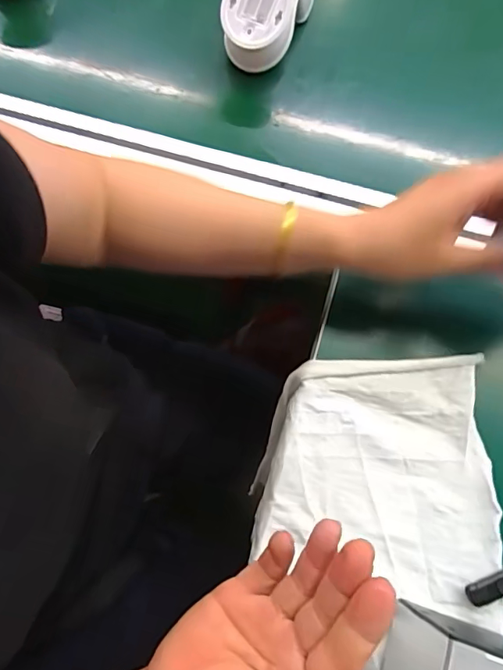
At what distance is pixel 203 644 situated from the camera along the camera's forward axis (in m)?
0.242

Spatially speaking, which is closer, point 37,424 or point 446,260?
point 37,424

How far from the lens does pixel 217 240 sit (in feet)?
1.170

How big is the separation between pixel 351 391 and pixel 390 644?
0.614ft

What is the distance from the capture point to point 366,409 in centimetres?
38.3

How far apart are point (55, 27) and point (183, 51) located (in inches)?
13.73

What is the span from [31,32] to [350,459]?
1.417 m

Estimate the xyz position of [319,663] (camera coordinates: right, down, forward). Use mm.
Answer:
(32, 158, 218)

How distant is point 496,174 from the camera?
1.065 feet

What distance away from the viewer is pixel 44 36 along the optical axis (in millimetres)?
1161

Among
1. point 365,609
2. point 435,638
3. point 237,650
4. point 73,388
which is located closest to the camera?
point 365,609

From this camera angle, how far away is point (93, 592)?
40.9 centimetres

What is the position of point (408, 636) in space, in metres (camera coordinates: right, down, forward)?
(0.111, 0.220, 0.338)

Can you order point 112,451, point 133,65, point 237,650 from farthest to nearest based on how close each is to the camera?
point 133,65
point 112,451
point 237,650

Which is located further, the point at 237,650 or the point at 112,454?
the point at 112,454

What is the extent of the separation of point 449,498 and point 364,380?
11.1 centimetres

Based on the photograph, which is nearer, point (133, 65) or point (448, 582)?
point (448, 582)

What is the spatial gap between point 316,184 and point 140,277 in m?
0.694

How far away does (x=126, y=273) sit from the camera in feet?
3.432

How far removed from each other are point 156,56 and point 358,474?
1115 millimetres

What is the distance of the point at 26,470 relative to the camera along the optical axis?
0.242 m

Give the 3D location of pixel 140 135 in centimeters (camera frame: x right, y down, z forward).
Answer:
(-10.9, -19.2, 43.3)

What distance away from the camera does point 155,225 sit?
1.159 feet
